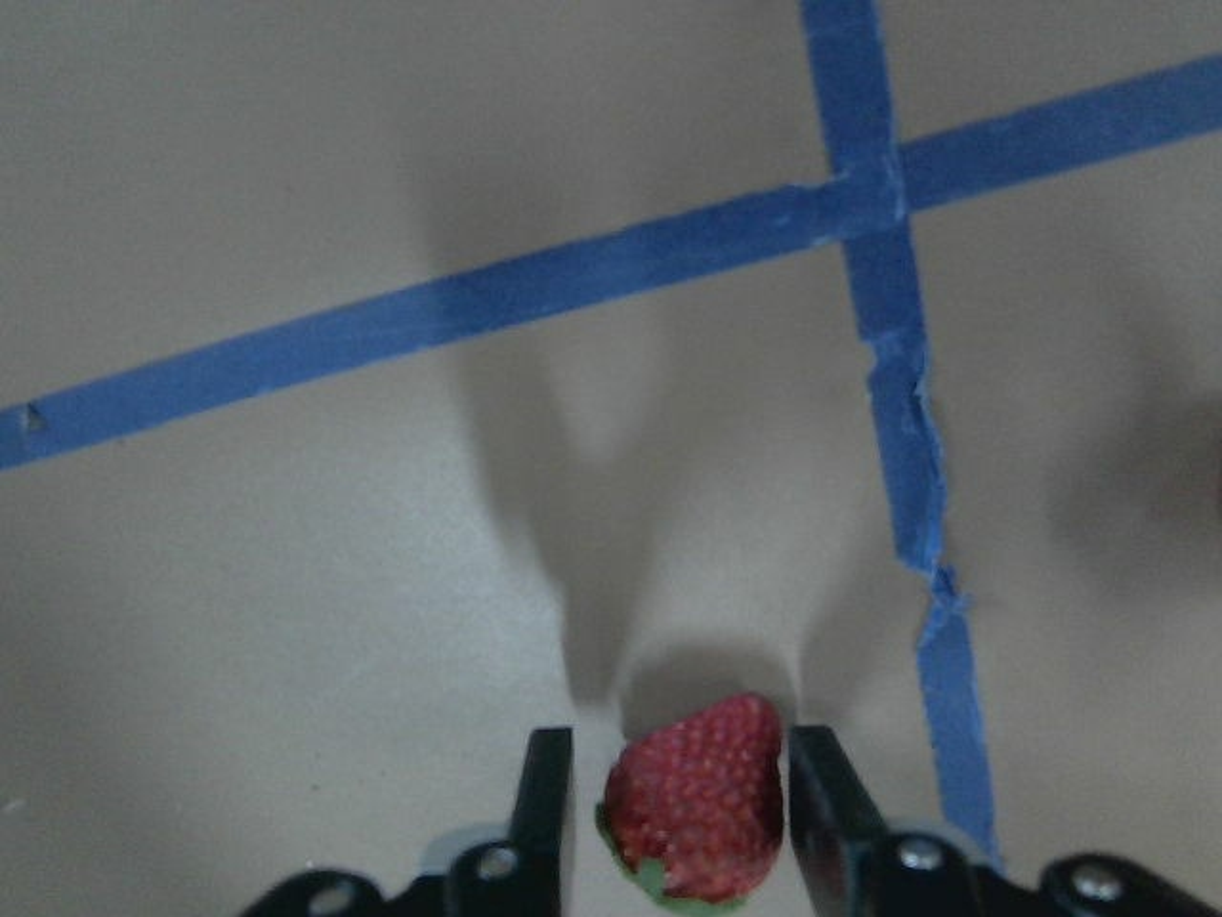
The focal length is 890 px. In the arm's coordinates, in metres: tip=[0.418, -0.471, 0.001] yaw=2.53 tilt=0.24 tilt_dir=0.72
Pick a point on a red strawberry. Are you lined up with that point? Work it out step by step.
Red strawberry: pixel (694, 791)
Where the gripper would land: (681, 780)
Offset right in the image ≈ 0.002 m
Offset up in the image ≈ 0.013 m
Image right, in the arm's axes = (cos(yaw), sin(yaw)) = (cos(2.53), sin(2.53)) = (-0.819, 0.574)
Image up, in the arm's axes = (-sin(yaw), cos(yaw)) = (-0.574, -0.819)
Move = offset right * image right + offset up * image up = 0.002 * (-0.819, 0.574) + 0.013 * (-0.574, -0.819) = (-0.009, -0.009) m
Target = tip + move = (0.418, -0.471) + (-0.009, -0.009) = (0.409, -0.480) m
Length of the move = sqrt((-0.009)^2 + (-0.009)^2) = 0.013 m
Lined up (within 0.02 m)? 0.013 < 0.02, so yes
